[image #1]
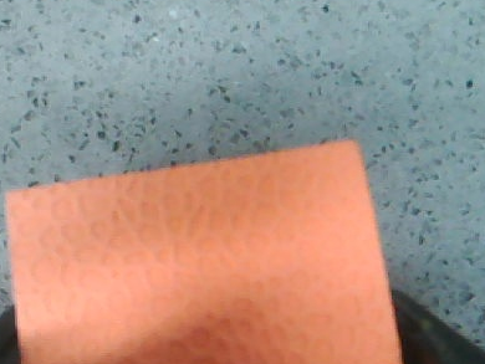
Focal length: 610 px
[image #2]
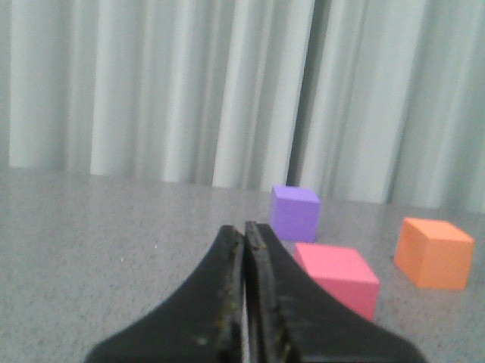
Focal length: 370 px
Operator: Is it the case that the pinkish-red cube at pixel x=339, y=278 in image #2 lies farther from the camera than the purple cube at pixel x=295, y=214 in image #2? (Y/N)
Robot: N
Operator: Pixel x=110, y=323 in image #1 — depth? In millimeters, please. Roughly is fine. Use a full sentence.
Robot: Relative to the camera, pixel x=110, y=323 in image #1 sits at a depth of 93 mm.
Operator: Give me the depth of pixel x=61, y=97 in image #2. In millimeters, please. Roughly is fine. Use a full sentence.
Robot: As far as I can tell, pixel x=61, y=97 in image #2 is 691 mm from the camera.
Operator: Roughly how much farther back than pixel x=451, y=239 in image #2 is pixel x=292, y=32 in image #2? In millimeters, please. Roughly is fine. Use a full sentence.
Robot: The offset in depth of pixel x=292, y=32 in image #2 relative to pixel x=451, y=239 in image #2 is 251 mm.
